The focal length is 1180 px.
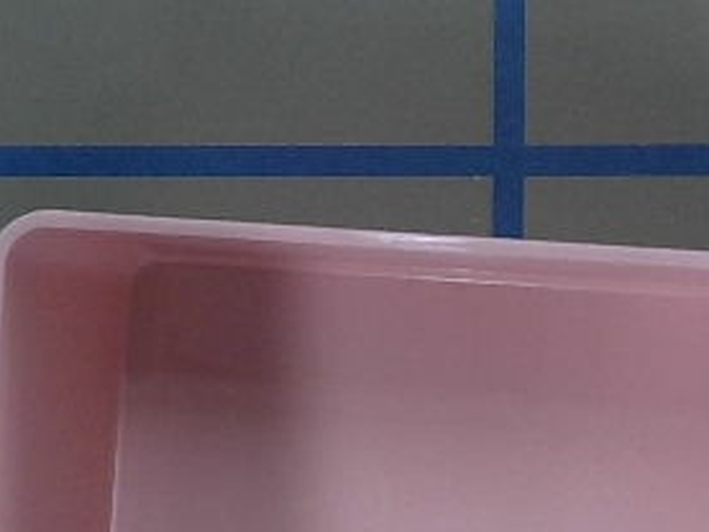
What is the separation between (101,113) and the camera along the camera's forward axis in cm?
39.3

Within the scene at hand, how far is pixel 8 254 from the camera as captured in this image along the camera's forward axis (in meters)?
0.29

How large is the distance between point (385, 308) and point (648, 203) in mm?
92

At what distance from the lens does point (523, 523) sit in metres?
0.38

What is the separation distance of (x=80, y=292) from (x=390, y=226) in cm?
10.4

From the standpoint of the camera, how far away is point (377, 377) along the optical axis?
0.39m

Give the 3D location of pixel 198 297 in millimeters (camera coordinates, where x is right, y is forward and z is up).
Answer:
(-51, 388, -10)

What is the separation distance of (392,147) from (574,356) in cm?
9.0

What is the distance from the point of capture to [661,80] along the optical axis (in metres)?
0.38

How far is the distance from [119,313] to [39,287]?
6.6 cm

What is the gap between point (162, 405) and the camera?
38.8 cm

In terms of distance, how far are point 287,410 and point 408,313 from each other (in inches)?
1.98

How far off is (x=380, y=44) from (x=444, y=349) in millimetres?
102

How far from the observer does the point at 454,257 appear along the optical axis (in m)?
0.31

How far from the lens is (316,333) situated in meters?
0.39

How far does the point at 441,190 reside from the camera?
388mm

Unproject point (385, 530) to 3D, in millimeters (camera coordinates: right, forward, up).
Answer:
(10, 384, -86)

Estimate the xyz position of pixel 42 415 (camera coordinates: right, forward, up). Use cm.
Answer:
(-8.5, 32.3, -4.1)
